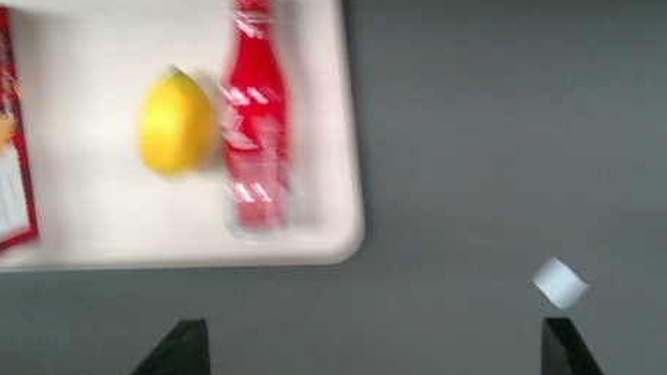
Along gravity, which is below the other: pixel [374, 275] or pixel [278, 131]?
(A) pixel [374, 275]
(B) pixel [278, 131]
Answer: (A) pixel [374, 275]
